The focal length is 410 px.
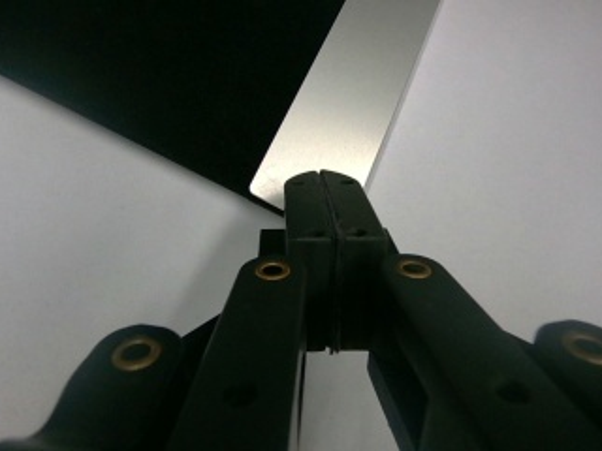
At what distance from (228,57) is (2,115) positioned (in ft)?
0.196

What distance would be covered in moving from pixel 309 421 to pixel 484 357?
0.060 m

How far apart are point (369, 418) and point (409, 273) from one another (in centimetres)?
5.2

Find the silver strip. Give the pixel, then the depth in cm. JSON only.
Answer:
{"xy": [345, 104], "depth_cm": 12.5}

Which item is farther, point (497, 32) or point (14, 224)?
point (497, 32)

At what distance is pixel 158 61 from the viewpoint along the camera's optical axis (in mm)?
110

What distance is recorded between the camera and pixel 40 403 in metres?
0.086

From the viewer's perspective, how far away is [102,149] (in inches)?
4.07

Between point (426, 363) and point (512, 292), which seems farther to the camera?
point (512, 292)

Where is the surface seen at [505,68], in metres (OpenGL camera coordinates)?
(0.073, 0.056, -0.146)

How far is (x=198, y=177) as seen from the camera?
108 millimetres

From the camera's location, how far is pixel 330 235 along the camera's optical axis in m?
0.076

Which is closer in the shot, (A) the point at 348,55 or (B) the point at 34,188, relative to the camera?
(B) the point at 34,188

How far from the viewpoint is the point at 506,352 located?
0.052 metres

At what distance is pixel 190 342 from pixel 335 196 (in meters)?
0.045

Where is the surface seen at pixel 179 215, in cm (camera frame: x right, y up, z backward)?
(-3.1, 0.3, -10.4)

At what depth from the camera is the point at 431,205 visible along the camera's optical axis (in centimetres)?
12.4

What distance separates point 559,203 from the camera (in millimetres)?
137
